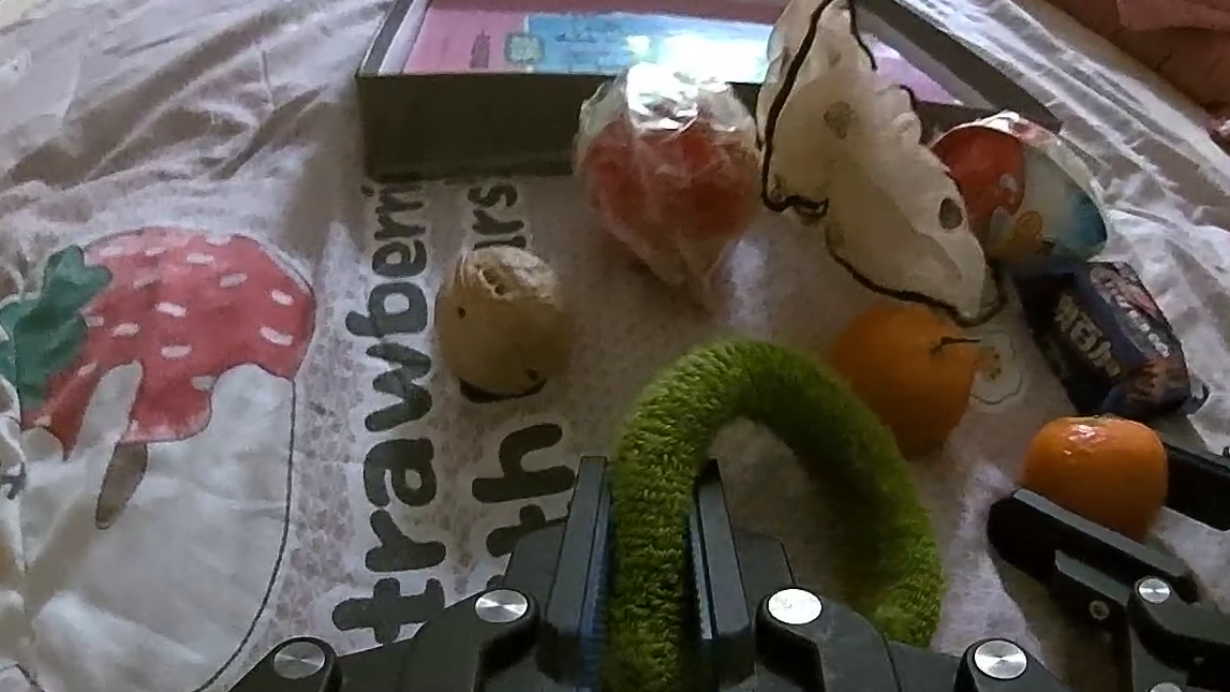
* **gripper opening for the beige twine ball:** 3.1cm.
* **closer one (the shallow grey box, the beige twine ball):** The beige twine ball.
* **grip width for the bagged orange snack:** 5.2cm.
* **sensor-to-bagged orange snack distance:** 15.4cm.
* **est. distance the shallow grey box near [463, 119] to the bagged orange snack near [667, 173]:** 9.4cm.
